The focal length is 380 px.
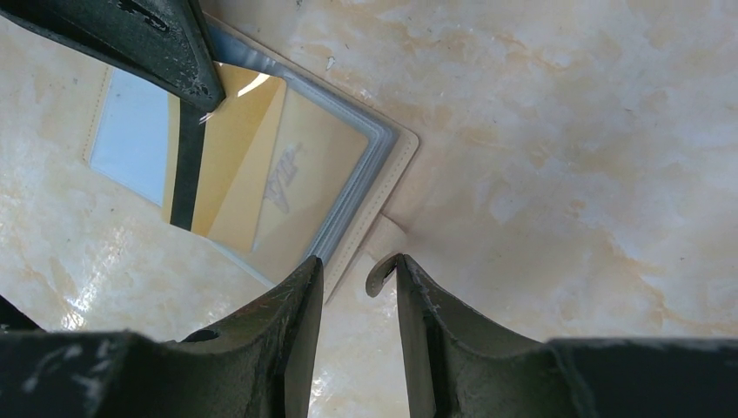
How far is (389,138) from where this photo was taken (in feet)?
0.578

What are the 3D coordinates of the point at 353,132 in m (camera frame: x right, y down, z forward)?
(-0.007, -0.036, 0.173)

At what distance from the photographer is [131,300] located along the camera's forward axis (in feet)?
0.741

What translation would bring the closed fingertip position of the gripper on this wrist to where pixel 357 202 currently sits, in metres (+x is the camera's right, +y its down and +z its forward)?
(-0.002, -0.025, 0.035)

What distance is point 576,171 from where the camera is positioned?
0.165 m

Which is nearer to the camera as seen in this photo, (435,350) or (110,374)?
(110,374)

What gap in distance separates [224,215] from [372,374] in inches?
4.56

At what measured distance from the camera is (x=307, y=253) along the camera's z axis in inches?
7.21

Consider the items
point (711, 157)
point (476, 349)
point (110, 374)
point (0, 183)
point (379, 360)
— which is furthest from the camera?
point (0, 183)

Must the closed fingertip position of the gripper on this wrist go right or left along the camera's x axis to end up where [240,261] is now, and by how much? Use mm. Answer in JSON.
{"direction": "left", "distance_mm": 61}

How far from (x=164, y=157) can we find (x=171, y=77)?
0.046 m

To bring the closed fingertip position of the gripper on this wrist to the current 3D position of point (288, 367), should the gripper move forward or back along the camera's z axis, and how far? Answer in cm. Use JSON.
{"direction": "back", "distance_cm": 6.9}

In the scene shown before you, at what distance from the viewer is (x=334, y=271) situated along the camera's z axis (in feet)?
0.646

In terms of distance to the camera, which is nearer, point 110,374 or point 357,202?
point 110,374

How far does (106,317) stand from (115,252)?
46 mm

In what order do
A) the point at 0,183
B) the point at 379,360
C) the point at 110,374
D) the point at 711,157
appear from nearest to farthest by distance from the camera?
the point at 110,374
the point at 711,157
the point at 379,360
the point at 0,183

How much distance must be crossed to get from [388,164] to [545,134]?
0.232 feet

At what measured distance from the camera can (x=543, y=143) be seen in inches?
6.52

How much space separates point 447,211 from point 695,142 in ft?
0.347

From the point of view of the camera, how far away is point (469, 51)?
163mm

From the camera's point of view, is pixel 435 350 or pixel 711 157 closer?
pixel 435 350

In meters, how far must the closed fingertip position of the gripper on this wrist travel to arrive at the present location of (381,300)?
0.054

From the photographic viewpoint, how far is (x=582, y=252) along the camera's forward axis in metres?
0.172

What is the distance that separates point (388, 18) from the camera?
0.546 ft

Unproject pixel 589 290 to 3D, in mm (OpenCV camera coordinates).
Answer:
(103, 37, 175)

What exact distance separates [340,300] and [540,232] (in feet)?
0.345

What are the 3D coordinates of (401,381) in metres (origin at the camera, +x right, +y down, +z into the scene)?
(0.018, 0.092, 0.203)
